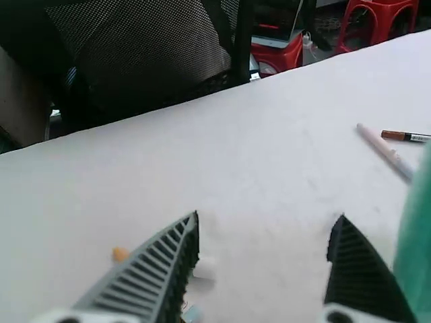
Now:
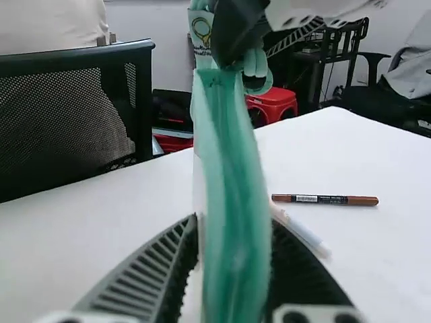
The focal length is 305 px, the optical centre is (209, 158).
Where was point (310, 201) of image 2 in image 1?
[425, 141]
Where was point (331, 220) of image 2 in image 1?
out of view
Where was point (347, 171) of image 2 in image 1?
out of view
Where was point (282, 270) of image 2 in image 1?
on the gripper
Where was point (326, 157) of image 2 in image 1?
out of view
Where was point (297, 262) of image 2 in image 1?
on the gripper
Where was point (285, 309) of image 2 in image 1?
on the gripper
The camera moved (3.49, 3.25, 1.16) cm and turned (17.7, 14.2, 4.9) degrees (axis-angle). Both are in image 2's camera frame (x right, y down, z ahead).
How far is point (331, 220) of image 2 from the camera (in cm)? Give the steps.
Match in image 1: out of view, so can't triangulate
Depth ≈ 42.7 cm
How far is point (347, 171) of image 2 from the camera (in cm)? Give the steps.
Match in image 1: out of view, so can't triangulate
Depth ≈ 54.8 cm
